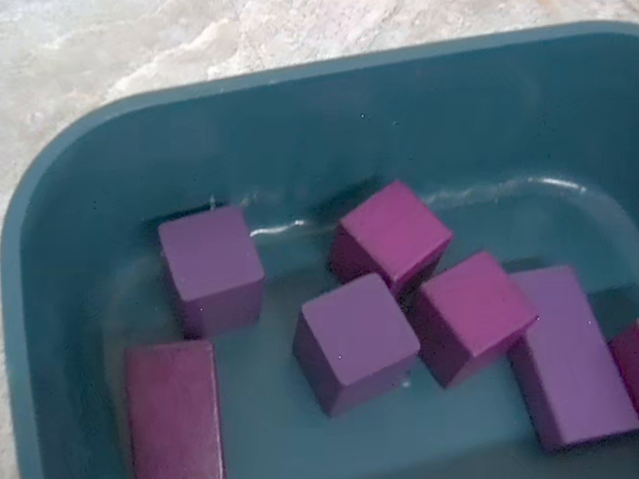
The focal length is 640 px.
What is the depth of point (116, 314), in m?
0.233
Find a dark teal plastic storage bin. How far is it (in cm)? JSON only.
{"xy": [596, 151], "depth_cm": 24.8}
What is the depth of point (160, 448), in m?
0.200
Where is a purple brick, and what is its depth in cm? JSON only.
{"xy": [577, 397], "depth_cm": 21.3}
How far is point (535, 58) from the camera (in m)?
0.217
